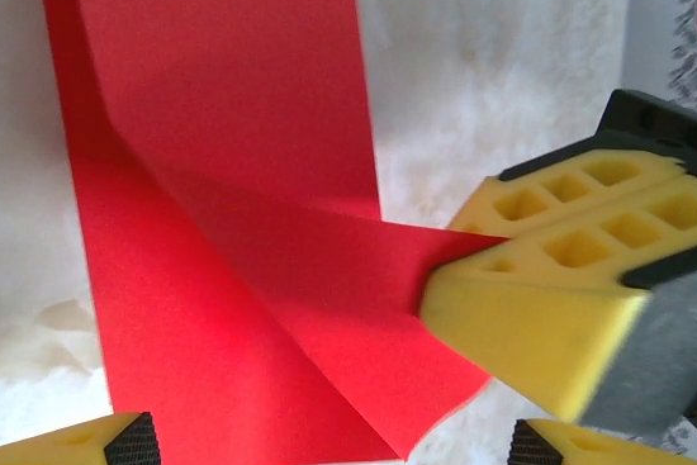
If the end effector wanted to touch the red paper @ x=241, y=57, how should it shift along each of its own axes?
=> 1.1in left, then 2.4in up, then 3.5in forward
